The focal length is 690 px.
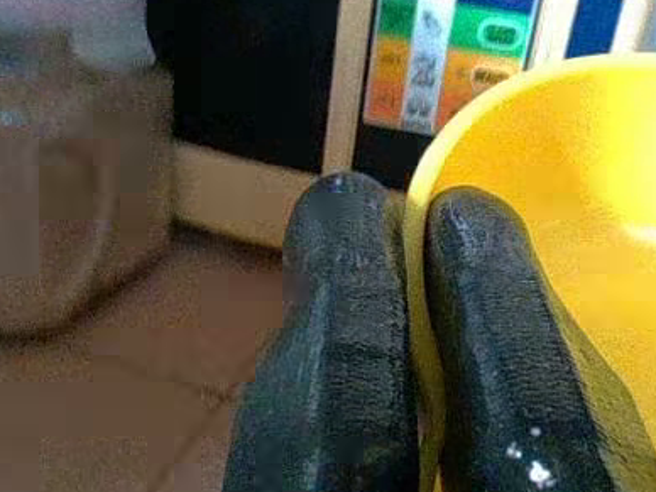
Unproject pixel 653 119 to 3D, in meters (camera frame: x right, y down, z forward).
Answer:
(0.071, -0.028, 0.144)

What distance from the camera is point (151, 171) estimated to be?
323 mm

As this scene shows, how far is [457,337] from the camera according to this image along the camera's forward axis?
7.0cm

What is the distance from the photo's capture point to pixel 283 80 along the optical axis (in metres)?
0.320

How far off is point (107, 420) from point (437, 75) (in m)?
0.196

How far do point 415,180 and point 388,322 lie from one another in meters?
0.044

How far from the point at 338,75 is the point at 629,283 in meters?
0.193

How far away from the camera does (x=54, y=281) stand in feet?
0.944

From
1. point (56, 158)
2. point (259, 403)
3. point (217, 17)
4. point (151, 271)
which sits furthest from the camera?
point (151, 271)

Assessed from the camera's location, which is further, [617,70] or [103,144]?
[103,144]

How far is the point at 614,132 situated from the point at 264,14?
20.6cm

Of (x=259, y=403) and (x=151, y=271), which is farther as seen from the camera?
(x=151, y=271)

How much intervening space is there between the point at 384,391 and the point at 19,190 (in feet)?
0.773

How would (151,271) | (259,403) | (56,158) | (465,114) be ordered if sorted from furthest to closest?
(151,271) → (56,158) → (465,114) → (259,403)

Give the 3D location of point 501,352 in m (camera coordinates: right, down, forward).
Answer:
(0.016, 0.010, 0.064)

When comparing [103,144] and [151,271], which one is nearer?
[103,144]

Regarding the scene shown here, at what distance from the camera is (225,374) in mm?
301

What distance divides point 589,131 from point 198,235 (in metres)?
0.283

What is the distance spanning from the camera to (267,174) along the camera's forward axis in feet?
1.125

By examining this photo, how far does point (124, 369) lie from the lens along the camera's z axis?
29.7cm

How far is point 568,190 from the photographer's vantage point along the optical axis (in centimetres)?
15.0

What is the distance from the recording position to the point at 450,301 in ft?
0.247

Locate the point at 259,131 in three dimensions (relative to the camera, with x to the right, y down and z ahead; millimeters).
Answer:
(-33, -56, 334)
